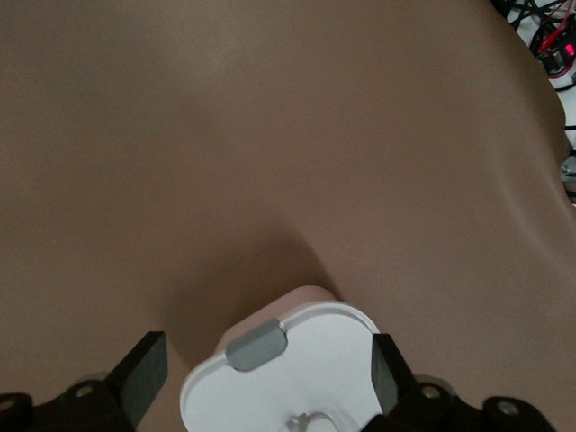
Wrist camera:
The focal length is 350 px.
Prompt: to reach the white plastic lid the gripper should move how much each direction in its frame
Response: right by 3.7 cm, down by 13.9 cm, forward by 20.3 cm

